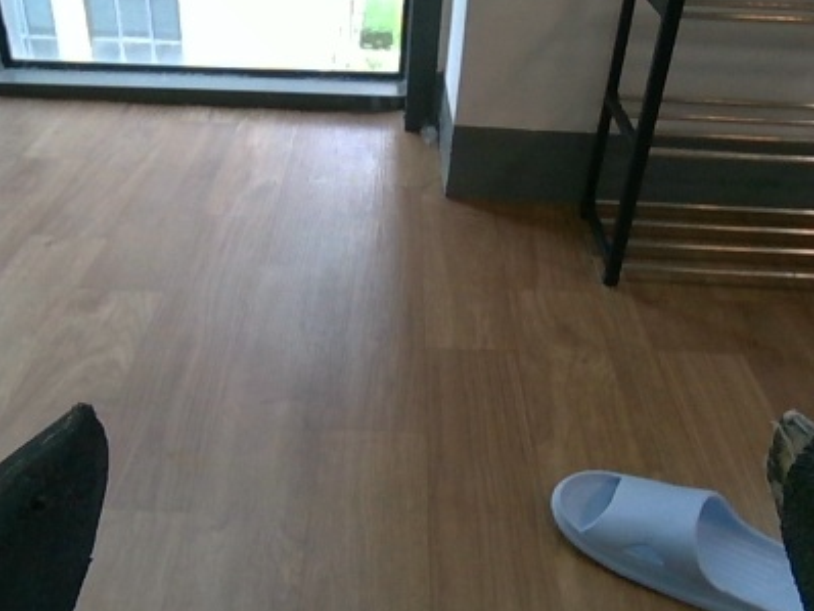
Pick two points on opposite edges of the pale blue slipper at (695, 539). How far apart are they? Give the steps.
Physical size ≈ 9.0 cm
Endpoints: (673, 595), (715, 493)
Size in the image = √((715 − 673)² + (595 − 493)²) = 110 px
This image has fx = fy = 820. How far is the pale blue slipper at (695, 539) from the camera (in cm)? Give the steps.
Distance from the camera = focal length × physical size / size in the image = 820 × 9.0 / 110 = 67.1 cm
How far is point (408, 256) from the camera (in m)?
1.091
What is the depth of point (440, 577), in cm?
67.9
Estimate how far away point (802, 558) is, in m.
0.091
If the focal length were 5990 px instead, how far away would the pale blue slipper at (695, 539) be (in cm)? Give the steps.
Distance from the camera = focal length × physical size / size in the image = 5990 × 9.0 / 110 = 490.1 cm
